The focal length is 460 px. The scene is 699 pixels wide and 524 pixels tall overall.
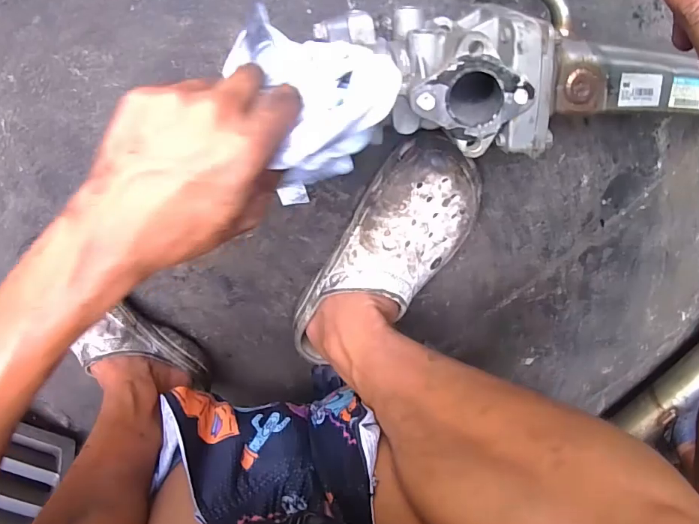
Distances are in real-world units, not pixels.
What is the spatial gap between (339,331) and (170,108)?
0.892 ft

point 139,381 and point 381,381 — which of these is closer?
point 381,381

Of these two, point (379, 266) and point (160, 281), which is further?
point (160, 281)

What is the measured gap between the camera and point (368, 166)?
437mm

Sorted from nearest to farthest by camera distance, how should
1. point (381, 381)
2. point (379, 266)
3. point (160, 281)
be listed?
point (381, 381) < point (379, 266) < point (160, 281)

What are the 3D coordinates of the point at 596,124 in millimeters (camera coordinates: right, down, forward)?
(263, -151, 426)

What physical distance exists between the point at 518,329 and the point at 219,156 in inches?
20.94

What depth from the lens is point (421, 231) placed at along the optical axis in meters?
0.42

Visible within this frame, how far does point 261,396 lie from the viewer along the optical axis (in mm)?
641

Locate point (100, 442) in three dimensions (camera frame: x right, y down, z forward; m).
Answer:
(-0.230, 0.164, 0.356)

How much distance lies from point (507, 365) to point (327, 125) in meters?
0.55

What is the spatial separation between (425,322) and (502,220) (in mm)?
169

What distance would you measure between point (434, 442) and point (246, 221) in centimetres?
17.2

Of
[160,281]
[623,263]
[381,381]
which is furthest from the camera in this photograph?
[623,263]

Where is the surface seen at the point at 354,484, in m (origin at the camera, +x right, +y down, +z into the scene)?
(0.004, 0.168, 0.320)

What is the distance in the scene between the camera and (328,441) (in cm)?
38.2

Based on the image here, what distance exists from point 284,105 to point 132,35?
0.21m

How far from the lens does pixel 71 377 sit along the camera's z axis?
1.904 feet

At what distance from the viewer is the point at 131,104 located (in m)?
0.19

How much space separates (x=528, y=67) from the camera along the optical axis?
0.27 meters

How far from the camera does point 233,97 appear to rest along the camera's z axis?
0.662 feet

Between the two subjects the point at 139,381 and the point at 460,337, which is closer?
the point at 139,381

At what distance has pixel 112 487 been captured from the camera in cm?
29.3
